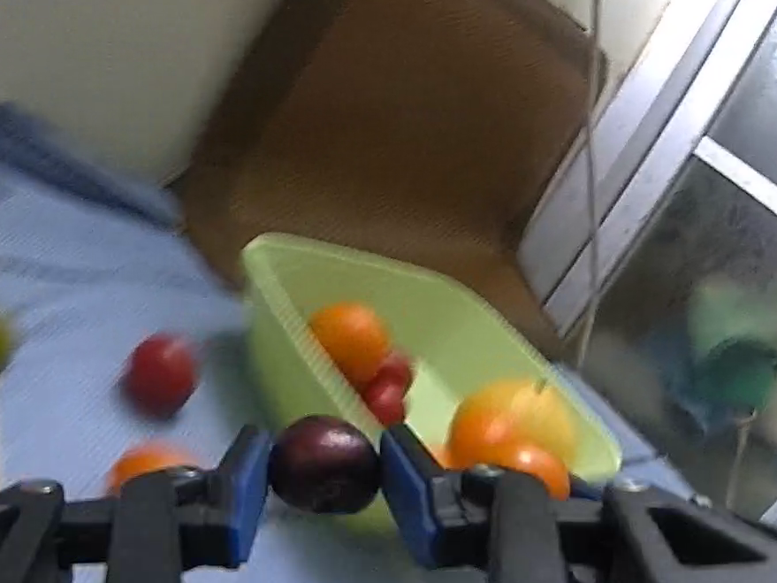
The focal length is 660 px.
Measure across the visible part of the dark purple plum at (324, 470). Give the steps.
Physical size ≈ 2.3 cm
Endpoints: (321, 514), (329, 417)
Size in the image = √((329 − 321)² + (514 − 417)²) = 97 px
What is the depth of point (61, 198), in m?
0.344
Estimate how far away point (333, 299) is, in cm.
36.9
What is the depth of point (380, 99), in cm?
47.3
